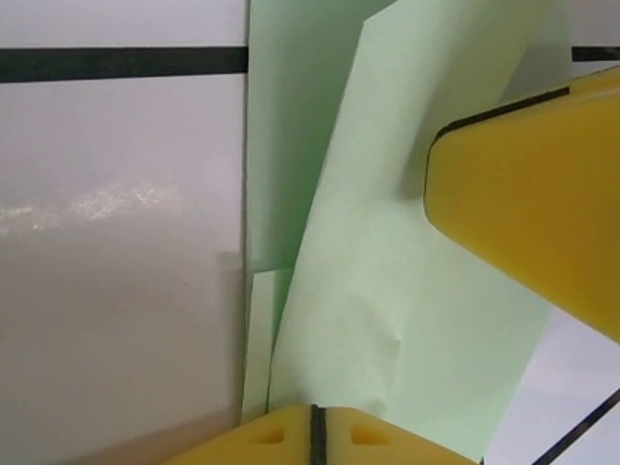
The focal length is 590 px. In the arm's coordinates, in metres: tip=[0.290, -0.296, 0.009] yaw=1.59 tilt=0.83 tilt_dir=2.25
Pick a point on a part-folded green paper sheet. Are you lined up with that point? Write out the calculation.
Part-folded green paper sheet: at (373, 37)
Where the gripper would land if it went straight down: (303, 429)
Gap right in the picture ~ 0.006 m
Gap up in the picture ~ 0.064 m
Picture right, in the arm's axes = (cos(yaw), sin(yaw)) = (cos(1.59), sin(1.59)) = (-0.019, 1.000)
Picture up, in the arm's axes = (-sin(yaw), cos(yaw)) = (-1.000, -0.019)
Move = gap right * picture right + gap up * picture up = 0.006 * (-0.019, 1.000) + 0.064 * (-1.000, -0.019) = (-0.064, 0.005) m
Target = tip + move = (0.290, -0.296) + (-0.064, 0.005) = (0.226, -0.291) m
Length of the move = sqrt((-0.064)**2 + 0.005**2) = 0.064 m
Lined up (within 0.02 m)? 0.064 >= 0.02, so no
